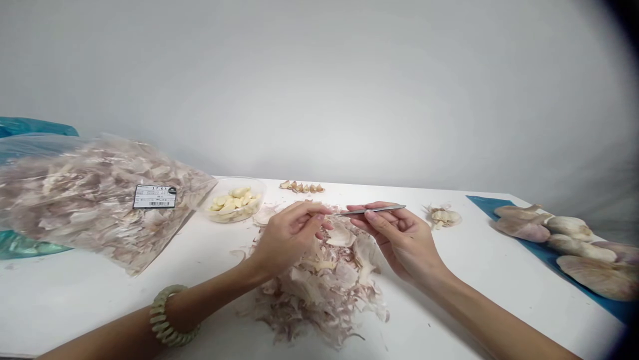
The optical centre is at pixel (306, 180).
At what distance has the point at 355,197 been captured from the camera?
0.41 m

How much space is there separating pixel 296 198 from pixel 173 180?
243mm

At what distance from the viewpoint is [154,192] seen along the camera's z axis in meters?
0.24

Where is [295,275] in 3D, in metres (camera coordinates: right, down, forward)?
(-0.014, 0.157, 0.195)

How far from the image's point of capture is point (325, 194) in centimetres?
41.2

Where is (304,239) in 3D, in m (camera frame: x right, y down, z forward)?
(-0.002, 0.089, 0.176)

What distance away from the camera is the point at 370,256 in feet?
0.81

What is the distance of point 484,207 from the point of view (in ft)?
1.32

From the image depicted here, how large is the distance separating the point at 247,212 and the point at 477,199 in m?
0.60

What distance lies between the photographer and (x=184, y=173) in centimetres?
29.7

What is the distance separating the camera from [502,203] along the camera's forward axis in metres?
0.42

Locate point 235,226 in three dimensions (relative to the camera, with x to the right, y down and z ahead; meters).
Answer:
(-0.136, 0.119, 0.298)

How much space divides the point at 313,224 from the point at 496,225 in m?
0.42

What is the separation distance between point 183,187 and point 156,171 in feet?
0.17

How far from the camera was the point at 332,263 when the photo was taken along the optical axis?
22.6 cm

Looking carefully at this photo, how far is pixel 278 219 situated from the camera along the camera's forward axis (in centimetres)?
18.2
